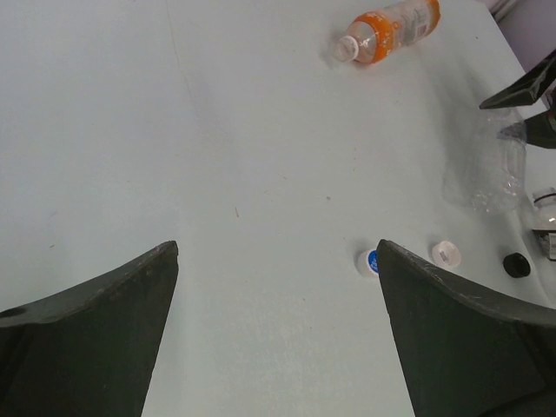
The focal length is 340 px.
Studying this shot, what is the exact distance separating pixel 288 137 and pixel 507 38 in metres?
0.68

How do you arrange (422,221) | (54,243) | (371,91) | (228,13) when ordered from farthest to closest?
(371,91), (228,13), (422,221), (54,243)

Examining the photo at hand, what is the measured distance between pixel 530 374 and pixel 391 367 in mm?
286

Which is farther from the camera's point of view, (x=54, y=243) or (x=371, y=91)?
(x=371, y=91)

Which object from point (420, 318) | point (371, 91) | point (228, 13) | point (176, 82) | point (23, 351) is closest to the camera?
point (23, 351)

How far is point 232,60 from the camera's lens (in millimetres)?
405

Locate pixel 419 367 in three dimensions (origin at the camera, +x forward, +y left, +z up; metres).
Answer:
(0.108, -0.044, -0.050)

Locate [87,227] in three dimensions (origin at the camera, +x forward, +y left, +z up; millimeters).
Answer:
(274, 158, -13)

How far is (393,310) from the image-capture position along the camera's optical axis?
13.0 centimetres

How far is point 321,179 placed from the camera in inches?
14.86

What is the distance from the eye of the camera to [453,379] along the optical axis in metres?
0.09

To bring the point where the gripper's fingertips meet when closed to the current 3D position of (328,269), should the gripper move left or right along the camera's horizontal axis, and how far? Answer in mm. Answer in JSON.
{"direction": "right", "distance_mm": 49}

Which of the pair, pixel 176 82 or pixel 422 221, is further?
pixel 422 221

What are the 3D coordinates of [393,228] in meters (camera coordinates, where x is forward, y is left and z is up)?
(0.384, -0.127, -0.019)

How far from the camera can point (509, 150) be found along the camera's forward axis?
0.45 m

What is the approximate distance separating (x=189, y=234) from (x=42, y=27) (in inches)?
10.23

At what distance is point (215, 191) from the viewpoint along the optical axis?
32.6 centimetres

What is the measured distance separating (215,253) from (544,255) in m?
0.44

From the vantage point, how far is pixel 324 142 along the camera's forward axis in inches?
15.79

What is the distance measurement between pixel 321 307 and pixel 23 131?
0.995ft

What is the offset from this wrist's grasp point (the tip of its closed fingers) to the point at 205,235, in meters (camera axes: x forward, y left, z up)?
(0.156, 0.066, -0.005)

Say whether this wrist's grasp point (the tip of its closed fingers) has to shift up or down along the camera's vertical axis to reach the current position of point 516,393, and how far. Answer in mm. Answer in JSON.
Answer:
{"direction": "down", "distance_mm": 18}

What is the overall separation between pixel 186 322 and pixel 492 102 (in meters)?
0.48

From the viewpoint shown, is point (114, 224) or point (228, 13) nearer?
point (114, 224)

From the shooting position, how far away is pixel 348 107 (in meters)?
0.44

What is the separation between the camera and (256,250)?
0.32m

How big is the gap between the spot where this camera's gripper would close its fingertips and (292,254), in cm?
18.0
